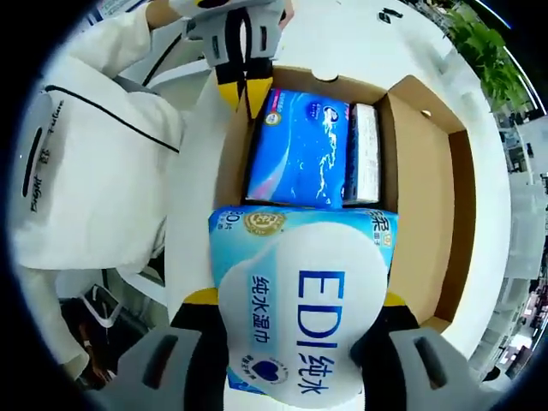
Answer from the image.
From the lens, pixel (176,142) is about 0.229 metres away.
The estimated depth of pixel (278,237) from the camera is 0.069 metres.
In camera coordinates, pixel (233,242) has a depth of 0.074 metres.
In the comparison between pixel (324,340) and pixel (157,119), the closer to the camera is pixel (324,340).
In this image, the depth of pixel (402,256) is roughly 0.148 metres.
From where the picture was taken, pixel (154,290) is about 0.269 metres away.
